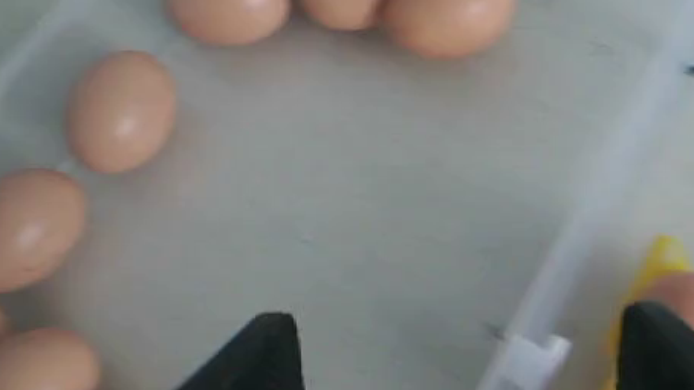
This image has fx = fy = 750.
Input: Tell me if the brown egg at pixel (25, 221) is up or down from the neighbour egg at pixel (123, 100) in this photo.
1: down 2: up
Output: 1: down
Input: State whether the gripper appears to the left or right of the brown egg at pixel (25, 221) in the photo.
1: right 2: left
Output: 1: right
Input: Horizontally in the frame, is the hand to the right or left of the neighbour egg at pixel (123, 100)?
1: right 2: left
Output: 1: right
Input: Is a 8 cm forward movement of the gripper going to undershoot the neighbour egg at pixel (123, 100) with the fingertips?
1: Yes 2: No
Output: 1: Yes
